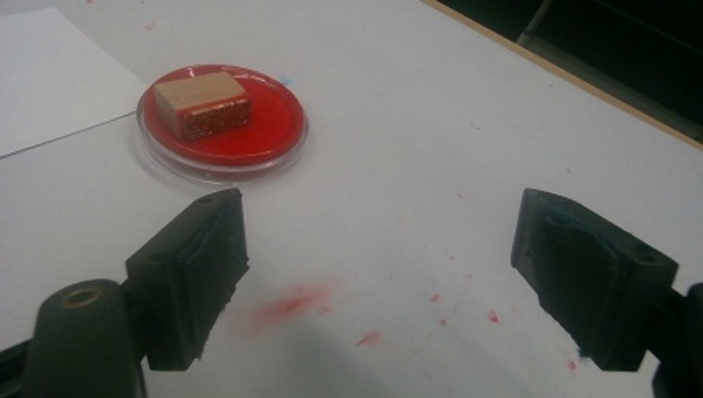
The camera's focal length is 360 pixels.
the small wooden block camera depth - 6 inches
